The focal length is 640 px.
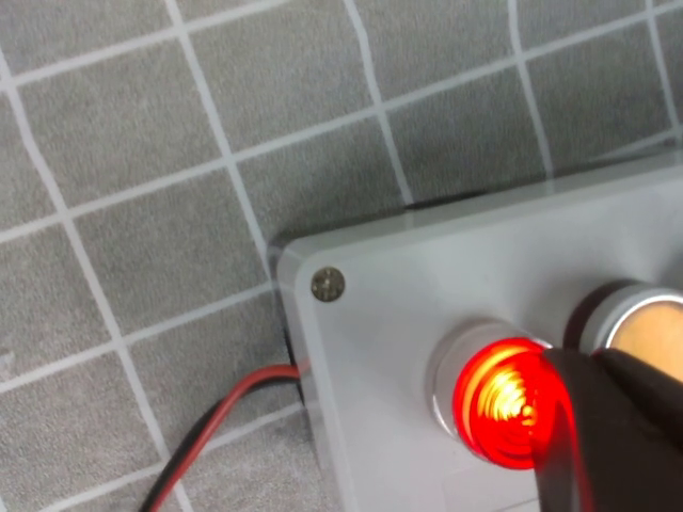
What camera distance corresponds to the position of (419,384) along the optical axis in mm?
133

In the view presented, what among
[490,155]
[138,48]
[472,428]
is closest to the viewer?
[472,428]

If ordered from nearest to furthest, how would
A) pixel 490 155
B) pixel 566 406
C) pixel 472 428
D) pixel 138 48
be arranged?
pixel 566 406 < pixel 472 428 < pixel 138 48 < pixel 490 155

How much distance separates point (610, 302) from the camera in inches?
5.20

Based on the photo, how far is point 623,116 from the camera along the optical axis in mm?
208

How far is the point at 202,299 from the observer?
0.19 metres

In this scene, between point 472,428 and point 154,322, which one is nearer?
point 472,428

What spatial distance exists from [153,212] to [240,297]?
0.04 m

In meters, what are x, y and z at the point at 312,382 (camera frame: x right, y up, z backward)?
(-0.005, -0.025, -0.136)

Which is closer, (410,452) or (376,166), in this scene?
(410,452)

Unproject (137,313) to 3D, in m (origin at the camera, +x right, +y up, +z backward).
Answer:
(-0.057, -0.014, -0.186)

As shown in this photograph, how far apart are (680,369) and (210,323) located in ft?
0.40

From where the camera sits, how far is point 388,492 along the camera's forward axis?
0.14 metres

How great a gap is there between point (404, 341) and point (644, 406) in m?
0.05

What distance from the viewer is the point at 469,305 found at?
13.3 centimetres

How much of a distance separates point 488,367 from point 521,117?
0.11 m

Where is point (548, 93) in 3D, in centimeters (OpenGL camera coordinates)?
(6.6, 5.3, -20.2)

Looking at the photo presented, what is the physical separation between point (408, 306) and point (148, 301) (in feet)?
0.29

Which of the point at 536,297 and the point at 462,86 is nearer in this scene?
the point at 536,297

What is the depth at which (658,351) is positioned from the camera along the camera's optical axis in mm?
130

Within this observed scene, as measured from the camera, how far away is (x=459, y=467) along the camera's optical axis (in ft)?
0.45

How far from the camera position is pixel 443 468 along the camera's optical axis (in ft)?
0.45

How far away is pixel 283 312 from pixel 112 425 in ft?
0.19
